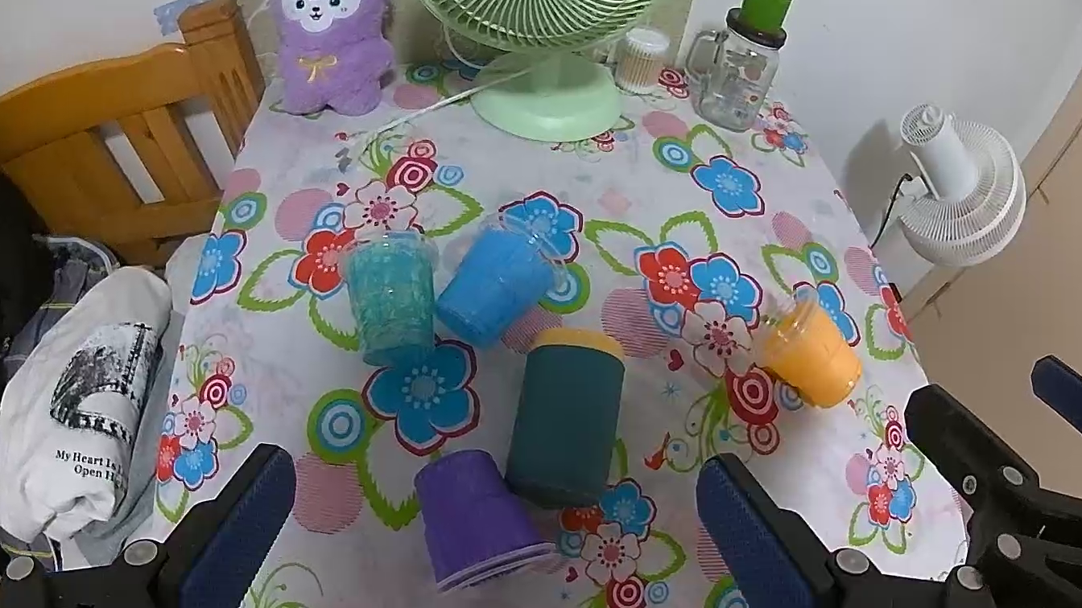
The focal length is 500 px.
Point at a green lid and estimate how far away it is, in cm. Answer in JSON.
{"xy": [766, 5], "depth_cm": 39.1}
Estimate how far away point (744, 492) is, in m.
0.089
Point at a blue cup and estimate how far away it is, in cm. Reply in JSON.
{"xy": [501, 285], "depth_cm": 33.8}
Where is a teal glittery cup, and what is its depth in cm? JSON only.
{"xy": [392, 299], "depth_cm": 32.9}
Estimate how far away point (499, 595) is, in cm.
28.2
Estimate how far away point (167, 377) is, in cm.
51.7
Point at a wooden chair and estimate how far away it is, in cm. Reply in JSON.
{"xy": [83, 174], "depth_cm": 58.5}
